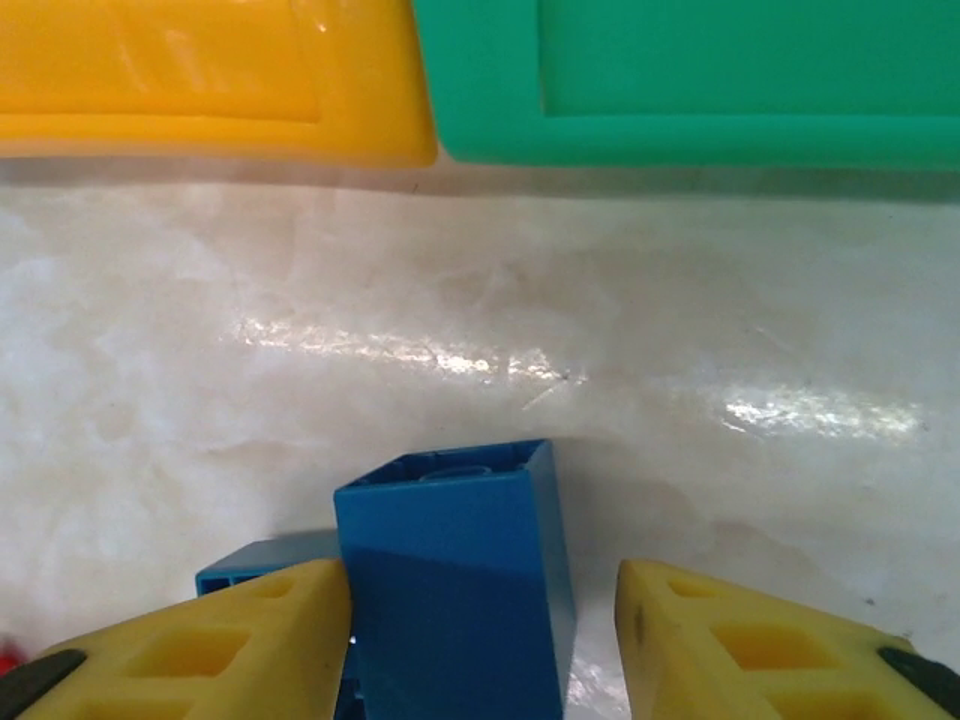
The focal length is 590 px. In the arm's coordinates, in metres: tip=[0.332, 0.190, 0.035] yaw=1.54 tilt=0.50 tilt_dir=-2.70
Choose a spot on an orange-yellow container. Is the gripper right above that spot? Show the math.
Orange-yellow container: pixel (281, 78)
Going straight down, the gripper lands at: (484, 589)
Gap right in the image ≈ -0.026 m
Gap up in the image ≈ 0.077 m
Image right, in the arm's axes = (cos(yaw), sin(yaw)) = (cos(1.54), sin(1.54)) = (0.031, 1.000)
Image up, in the arm's axes = (-sin(yaw), cos(yaw)) = (-1.000, 0.031)
Move = gap right × image right + gap up × image up = -0.026 × (0.031, 1.000) + 0.077 × (-1.000, 0.031) = (-0.078, -0.024) m
Goal = tip + move = (0.332, 0.190) + (-0.078, -0.024) = (0.254, 0.166) m
Distance to move = √((-0.078)² + (-0.024)²) = 0.082 m
Lined up (within 0.02 m)? 0.082 ≥ 0.02, so no
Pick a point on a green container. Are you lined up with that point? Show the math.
Green container: pixel (825, 83)
Going straight down, the gripper lands at: (484, 589)
Gap right in the image ≈ 0.045 m
Gap up in the image ≈ 0.069 m
Image right, in the arm's axes = (cos(yaw), sin(yaw)) = (cos(1.54), sin(1.54)) = (0.031, 1.000)
Image up, in the arm's axes = (-sin(yaw), cos(yaw)) = (-1.000, 0.031)
Move = gap right × image right + gap up × image up = 0.045 × (0.031, 1.000) + 0.069 × (-1.000, 0.031) = (-0.068, 0.047) m
Goal = tip + move = (0.332, 0.190) + (-0.068, 0.047) = (0.264, 0.237) m
Distance to move = √((-0.068)² + 0.047²) = 0.083 m
Lined up (within 0.02 m)? 0.083 ≥ 0.02, so no
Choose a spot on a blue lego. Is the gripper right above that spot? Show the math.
Blue lego: pixel (452, 533)
Going straight down, the gripper lands at: (484, 589)
Gap right in the image ≈ -0.002 m
Gap up in the image ≈ 0.011 m
Image right, in the arm's axes = (cos(yaw), sin(yaw)) = (cos(1.54), sin(1.54)) = (0.031, 1.000)
Image up, in the arm's axes = (-sin(yaw), cos(yaw)) = (-1.000, 0.031)
Move = gap right × image right + gap up × image up = -0.002 × (0.031, 1.000) + 0.011 × (-1.000, 0.031) = (-0.011, -0.002) m
Goal = tip + move = (0.332, 0.190) + (-0.011, -0.002) = (0.321, 0.188) m
Distance to move = √((-0.011)² + (-0.002)²) = 0.011 m
Lined up (within 0.02 m)? 0.011 < 0.02, so yes
